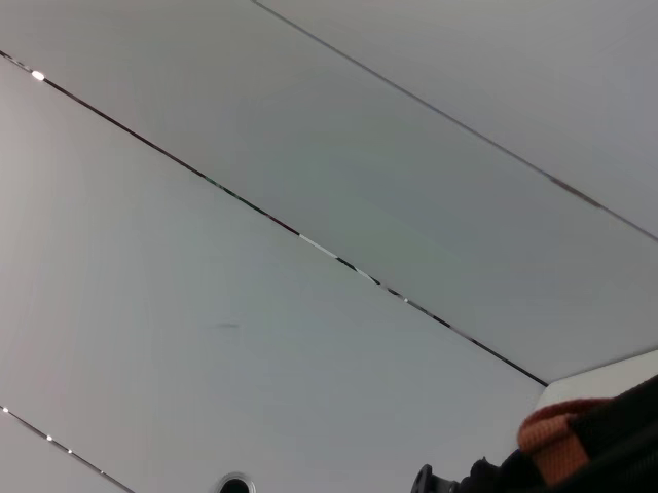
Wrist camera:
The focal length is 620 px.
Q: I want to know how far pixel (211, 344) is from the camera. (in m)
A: around 0.848 metres
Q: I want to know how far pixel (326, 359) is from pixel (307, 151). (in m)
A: around 0.308 metres
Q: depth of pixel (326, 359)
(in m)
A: around 0.860 metres
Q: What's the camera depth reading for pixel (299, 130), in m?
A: around 0.678 metres
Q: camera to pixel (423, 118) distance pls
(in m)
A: around 0.548 metres
